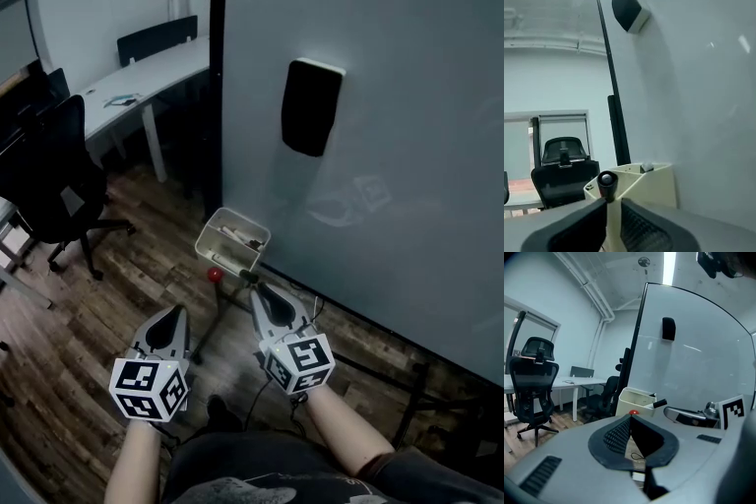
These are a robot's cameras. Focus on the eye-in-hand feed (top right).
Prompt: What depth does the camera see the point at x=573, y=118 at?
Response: The point at x=573, y=118 sits about 199 centimetres away.

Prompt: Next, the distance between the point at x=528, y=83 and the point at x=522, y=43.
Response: Roughly 61 centimetres in a straight line.

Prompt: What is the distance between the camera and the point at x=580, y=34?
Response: About 180 centimetres.

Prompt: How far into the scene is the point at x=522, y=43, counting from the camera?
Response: The camera is 144 centimetres from the point at x=522, y=43.

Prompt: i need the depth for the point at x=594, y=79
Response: That's 219 centimetres.

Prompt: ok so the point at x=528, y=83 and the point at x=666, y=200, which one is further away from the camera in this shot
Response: That would be the point at x=528, y=83.

